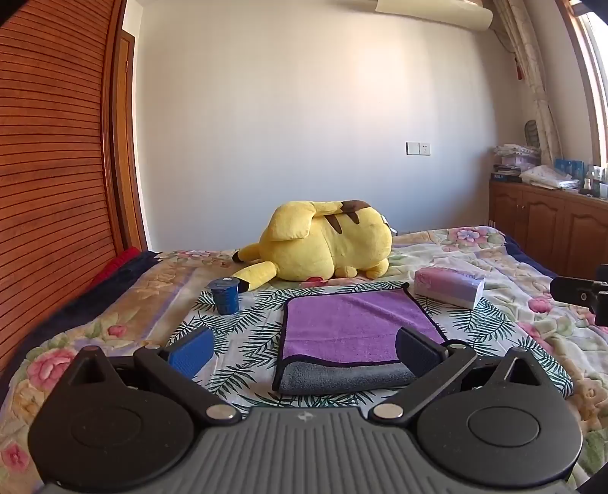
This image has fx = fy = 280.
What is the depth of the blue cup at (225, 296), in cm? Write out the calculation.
Real size ≈ 8.1 cm
Opposite edges: (222, 278), (229, 315)
Size in the image = sqrt((229 - 222)^2 + (315 - 278)^2) = 38 px
Depth = focal length * real size / size in the image = 280 * 8.1 / 38 = 59.7 cm
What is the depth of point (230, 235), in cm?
184.6
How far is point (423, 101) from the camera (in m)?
1.540
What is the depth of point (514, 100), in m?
1.465
